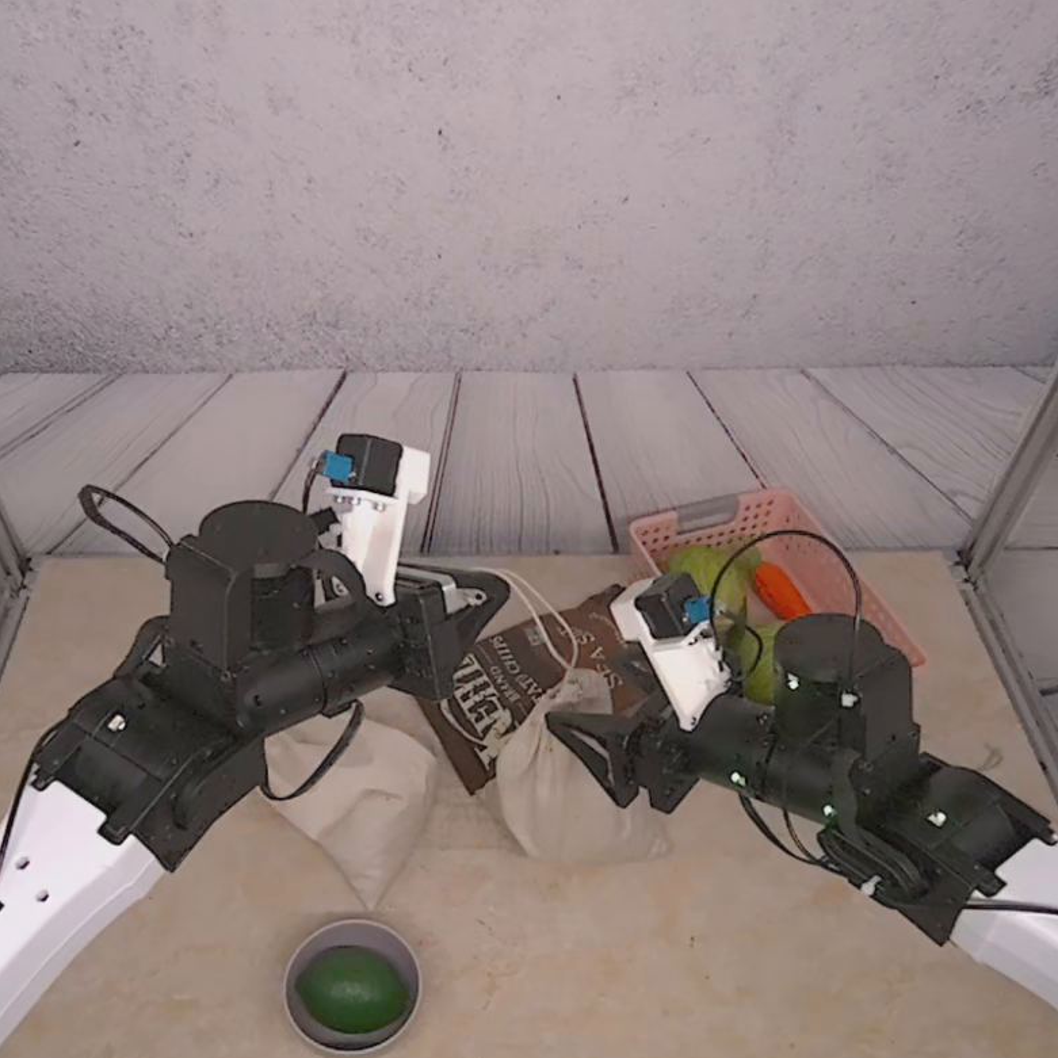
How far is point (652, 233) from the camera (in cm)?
96.6
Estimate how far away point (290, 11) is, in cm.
82.8
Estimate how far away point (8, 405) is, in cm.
111.5
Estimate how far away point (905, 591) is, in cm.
122.4
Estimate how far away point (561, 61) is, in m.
0.853
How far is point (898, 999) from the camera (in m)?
0.891
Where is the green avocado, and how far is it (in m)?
(358, 989), 0.827 m
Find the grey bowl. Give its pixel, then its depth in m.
(358, 986), 0.827 m
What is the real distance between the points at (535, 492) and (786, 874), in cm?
50.3
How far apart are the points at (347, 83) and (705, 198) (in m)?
0.338
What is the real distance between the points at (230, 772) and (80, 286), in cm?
70.9
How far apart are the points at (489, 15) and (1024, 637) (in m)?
0.910
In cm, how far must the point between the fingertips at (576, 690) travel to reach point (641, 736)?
10.2
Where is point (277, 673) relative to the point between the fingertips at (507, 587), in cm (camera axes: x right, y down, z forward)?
-12.6, 5.0, -11.8
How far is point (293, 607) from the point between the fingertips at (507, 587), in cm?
19.0
